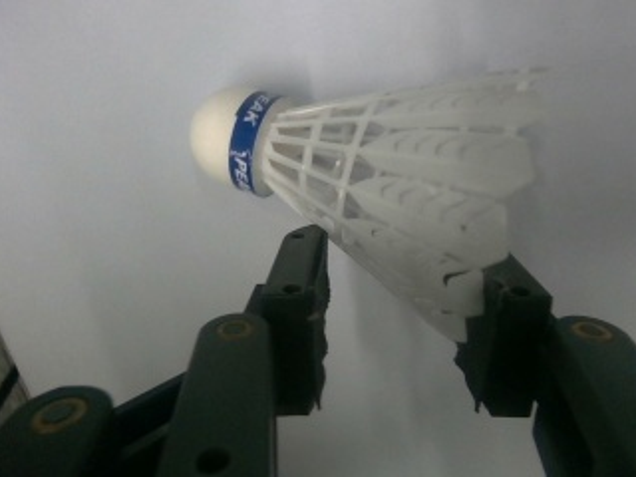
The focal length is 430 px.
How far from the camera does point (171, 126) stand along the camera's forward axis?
130 millimetres

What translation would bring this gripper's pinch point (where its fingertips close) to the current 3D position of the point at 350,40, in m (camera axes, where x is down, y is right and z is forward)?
(-0.059, -0.007, 0.004)

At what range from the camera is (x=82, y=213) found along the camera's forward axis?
0.145 m

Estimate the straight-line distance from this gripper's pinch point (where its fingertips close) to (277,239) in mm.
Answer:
40

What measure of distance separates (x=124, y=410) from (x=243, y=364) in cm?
1.9

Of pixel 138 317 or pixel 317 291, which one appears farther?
pixel 138 317

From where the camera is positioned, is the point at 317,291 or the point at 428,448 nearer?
the point at 317,291

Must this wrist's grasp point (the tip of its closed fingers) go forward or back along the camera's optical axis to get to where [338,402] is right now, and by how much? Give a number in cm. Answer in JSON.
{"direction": "forward", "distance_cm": 4.7}

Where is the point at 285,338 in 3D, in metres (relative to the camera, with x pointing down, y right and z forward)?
(0.017, -0.006, 0.075)

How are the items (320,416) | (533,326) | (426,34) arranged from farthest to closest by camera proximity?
(320,416) > (426,34) > (533,326)

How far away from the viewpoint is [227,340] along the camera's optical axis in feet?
0.223

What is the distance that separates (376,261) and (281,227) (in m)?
0.052

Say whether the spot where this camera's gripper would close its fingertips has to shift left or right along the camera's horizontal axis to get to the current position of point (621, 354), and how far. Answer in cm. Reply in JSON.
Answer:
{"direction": "right", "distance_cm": 3.0}

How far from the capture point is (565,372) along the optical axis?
0.204 ft

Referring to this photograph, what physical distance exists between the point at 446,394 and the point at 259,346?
10.9cm

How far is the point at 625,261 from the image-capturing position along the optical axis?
0.127 m

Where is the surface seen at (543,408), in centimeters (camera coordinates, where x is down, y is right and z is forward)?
(2.8, 3.8, 6.9)

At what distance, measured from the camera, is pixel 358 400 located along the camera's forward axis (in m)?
0.158

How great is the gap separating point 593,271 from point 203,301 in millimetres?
127

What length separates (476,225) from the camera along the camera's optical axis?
7.5 centimetres

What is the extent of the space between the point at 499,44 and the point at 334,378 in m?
0.119

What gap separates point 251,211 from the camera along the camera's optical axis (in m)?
0.136

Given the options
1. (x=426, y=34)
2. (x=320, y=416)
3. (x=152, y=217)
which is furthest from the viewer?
(x=320, y=416)

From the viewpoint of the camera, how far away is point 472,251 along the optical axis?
74 mm

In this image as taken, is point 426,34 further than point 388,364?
No

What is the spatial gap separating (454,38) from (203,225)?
0.092 m

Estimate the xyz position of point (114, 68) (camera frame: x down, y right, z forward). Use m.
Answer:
(-0.049, -0.058, 0.126)
